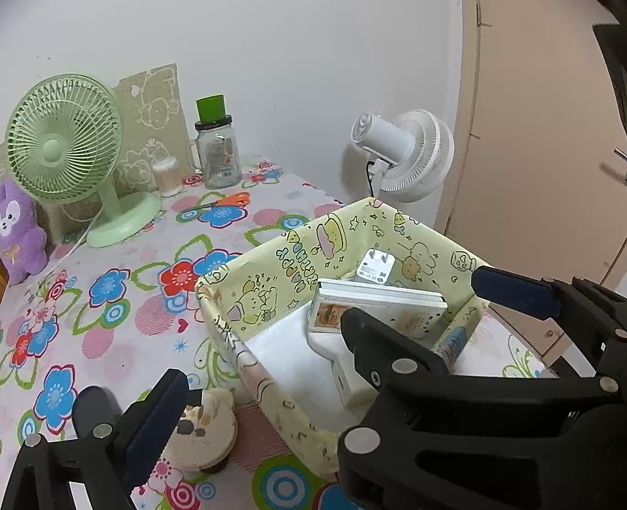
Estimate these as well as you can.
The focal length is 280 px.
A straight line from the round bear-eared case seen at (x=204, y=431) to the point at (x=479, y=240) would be 1.28 meters long.
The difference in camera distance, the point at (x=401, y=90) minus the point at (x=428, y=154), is 0.17 meters.
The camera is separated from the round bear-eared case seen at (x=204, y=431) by 0.18 meters.
